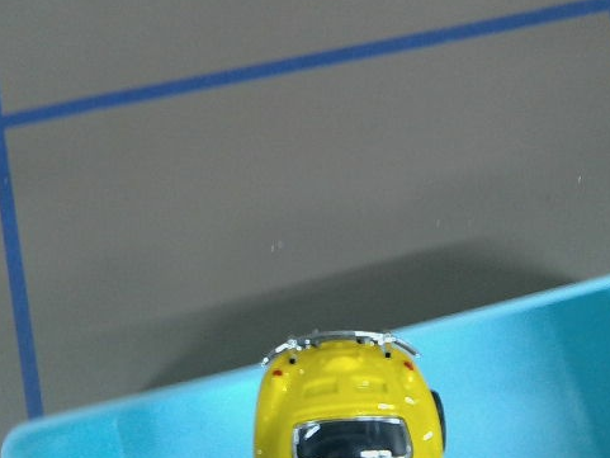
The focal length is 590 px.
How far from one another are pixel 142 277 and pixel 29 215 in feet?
0.28

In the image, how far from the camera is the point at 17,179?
38.0 cm

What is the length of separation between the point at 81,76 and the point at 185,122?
0.253 ft

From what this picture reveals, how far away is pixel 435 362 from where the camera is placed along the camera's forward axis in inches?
13.54

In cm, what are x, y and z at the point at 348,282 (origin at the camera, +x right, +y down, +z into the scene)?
(2.6, 3.2, 35.5)

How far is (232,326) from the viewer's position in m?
0.36

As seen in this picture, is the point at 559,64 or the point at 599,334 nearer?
the point at 599,334

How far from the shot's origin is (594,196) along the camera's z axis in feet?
1.15

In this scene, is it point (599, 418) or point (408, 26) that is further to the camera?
point (408, 26)

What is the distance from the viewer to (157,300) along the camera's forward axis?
0.36m

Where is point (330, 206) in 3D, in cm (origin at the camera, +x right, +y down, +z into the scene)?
(1.6, -1.4, 36.2)

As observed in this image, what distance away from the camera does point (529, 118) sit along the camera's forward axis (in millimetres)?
359

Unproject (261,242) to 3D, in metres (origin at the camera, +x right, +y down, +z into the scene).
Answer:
(-0.027, 0.009, 0.362)

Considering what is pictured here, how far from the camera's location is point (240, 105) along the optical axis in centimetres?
37.4

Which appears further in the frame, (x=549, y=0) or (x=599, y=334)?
(x=549, y=0)

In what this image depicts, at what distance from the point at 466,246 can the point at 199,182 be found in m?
0.17

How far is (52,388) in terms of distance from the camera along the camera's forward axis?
0.36 m

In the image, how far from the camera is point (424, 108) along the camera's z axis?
365 mm

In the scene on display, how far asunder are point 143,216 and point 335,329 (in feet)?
0.46

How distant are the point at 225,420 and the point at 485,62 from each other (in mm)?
270

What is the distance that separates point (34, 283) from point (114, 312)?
5.6 centimetres
